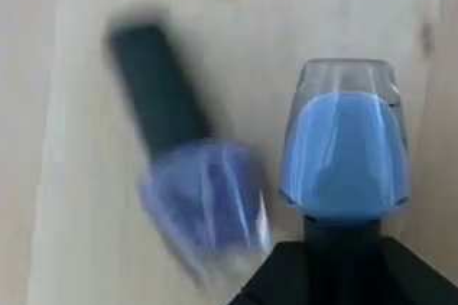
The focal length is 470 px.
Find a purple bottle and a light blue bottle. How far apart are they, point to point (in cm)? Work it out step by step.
Purple bottle: pixel (201, 190), depth ≈ 10.2 cm
Light blue bottle: pixel (343, 155), depth ≈ 8.0 cm
Offset across the image ≈ 3.0 cm
Depth offset = 10.2 − 8.0 = 2.2 cm
Distance = √(offset across the image² + depth offset²) = √(3.0² + 2.2²) = 3.7 cm
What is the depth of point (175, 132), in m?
0.108
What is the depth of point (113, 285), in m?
0.114
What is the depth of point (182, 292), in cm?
11.2
